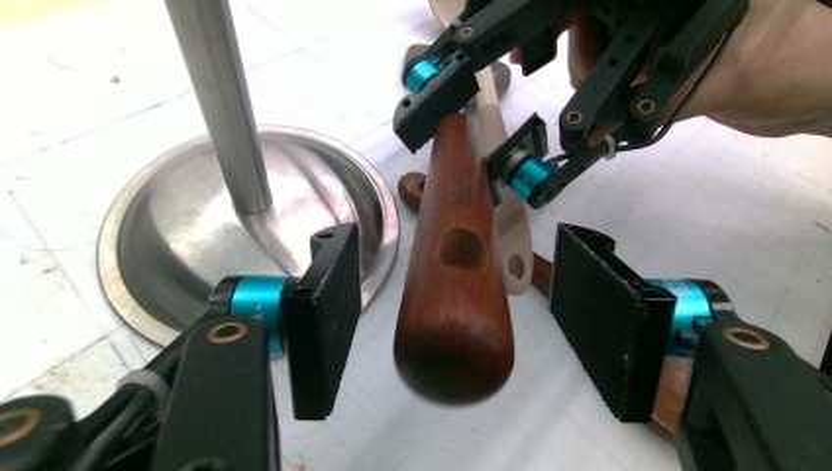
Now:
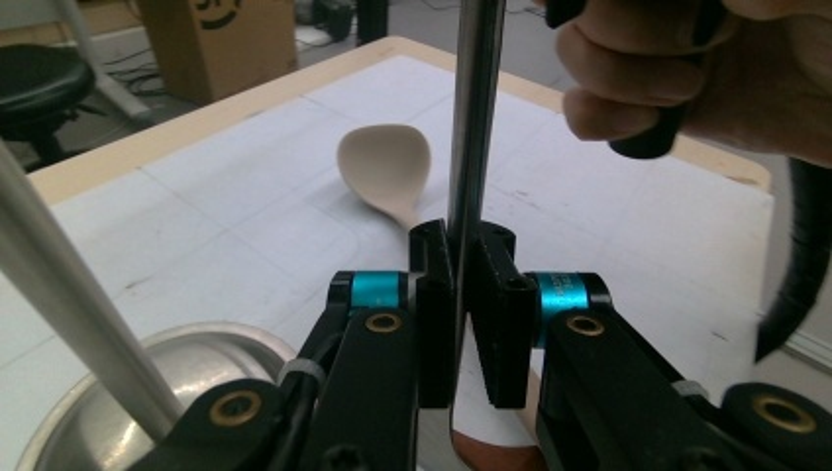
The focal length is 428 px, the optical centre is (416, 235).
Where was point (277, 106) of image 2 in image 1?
out of view
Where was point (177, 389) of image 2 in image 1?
hidden
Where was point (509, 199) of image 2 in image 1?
hidden
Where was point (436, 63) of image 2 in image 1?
out of view
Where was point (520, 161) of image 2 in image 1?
hidden
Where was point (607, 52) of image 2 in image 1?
moved
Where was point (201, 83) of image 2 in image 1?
out of view
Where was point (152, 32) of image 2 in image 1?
out of view
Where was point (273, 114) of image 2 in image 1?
out of view
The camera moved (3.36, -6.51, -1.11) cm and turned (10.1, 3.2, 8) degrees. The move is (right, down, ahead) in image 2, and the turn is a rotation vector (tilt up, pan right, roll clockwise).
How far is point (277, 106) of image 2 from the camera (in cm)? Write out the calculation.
Same point in image 1: out of view, so can't triangulate
Estimated depth ≈ 49.1 cm
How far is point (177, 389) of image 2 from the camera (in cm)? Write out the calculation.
Same point in image 1: hidden, so can't triangulate
Estimated depth ≈ 24.4 cm
